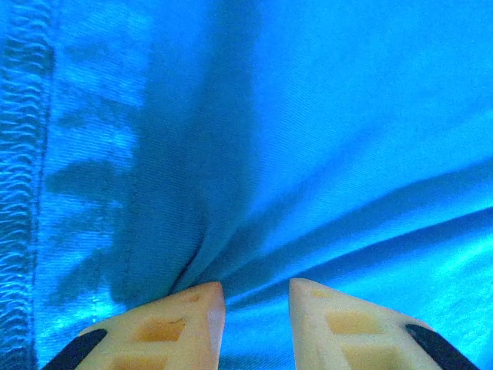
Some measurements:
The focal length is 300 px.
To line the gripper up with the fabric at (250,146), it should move 0.1 centimeters left and 4.3 centimeters up.
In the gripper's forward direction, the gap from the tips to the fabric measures 1.8 centimeters.
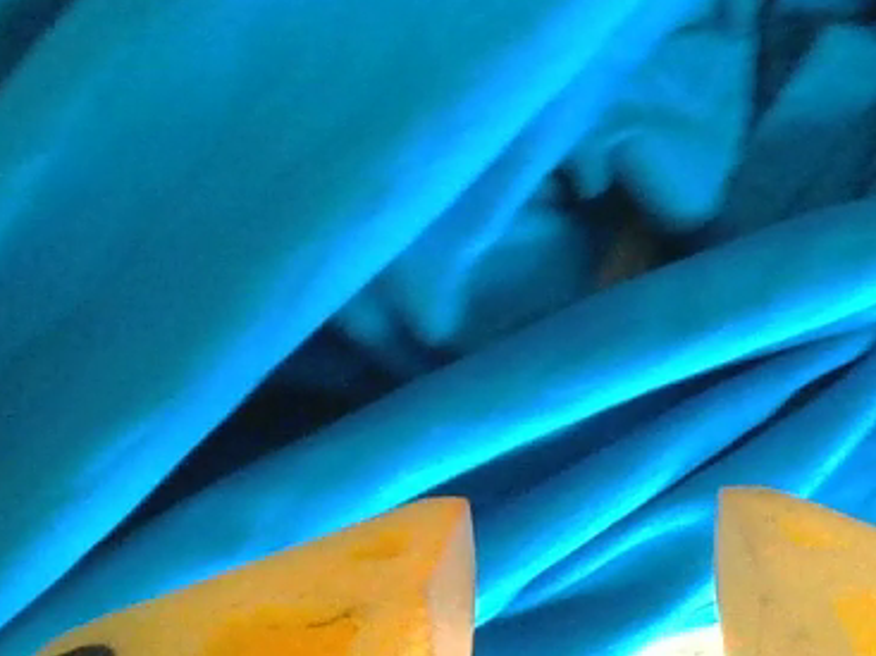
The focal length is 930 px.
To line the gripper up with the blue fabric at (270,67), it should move 5.6 centimeters left and 2.2 centimeters up.
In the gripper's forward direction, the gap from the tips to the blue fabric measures 8.6 centimeters.
